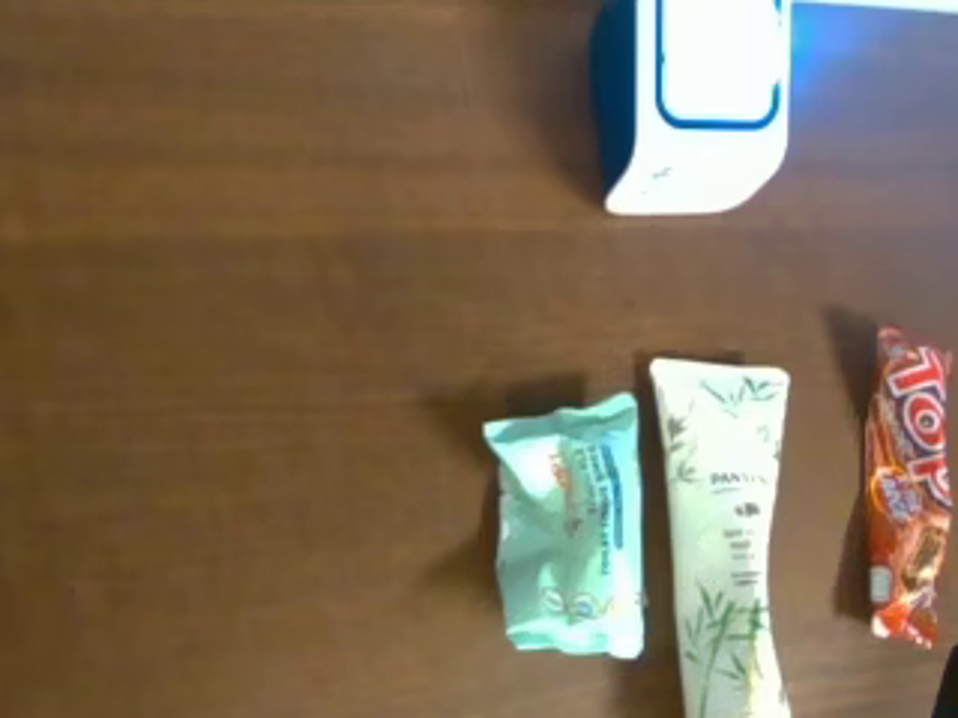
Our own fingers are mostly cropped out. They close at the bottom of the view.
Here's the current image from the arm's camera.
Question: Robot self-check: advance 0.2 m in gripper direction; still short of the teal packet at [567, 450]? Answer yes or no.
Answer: Yes.

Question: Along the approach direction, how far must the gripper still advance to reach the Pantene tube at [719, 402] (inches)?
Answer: 15.0 in.

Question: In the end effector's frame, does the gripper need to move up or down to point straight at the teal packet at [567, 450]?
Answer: Down.

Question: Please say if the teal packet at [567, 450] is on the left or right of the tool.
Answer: Right.

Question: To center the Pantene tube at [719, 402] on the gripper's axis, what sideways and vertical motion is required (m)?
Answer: Right 0.136 m / down 0.173 m.

